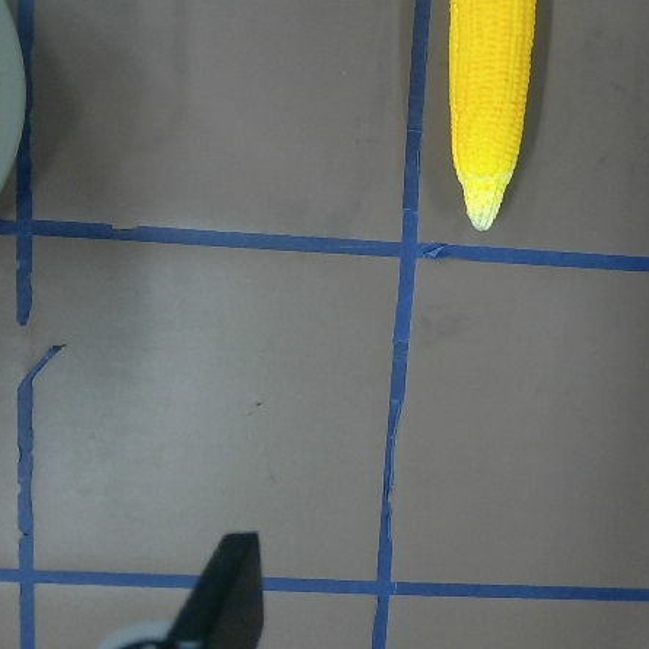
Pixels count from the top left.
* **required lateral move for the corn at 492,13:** right
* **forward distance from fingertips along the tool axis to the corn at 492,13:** 9.5 in
